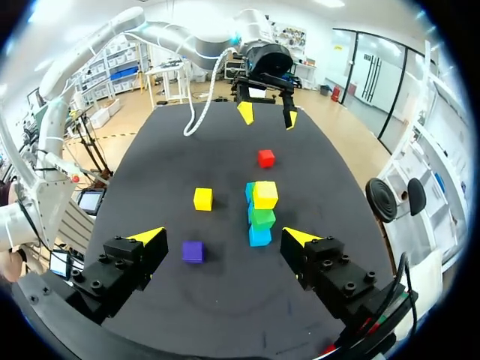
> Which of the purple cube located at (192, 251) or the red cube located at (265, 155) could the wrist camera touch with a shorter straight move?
the purple cube
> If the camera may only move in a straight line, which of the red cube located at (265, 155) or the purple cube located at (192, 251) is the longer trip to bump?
the red cube
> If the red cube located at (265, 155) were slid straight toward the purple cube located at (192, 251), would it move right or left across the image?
left
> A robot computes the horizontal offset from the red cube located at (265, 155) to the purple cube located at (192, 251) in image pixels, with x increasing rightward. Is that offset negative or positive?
negative
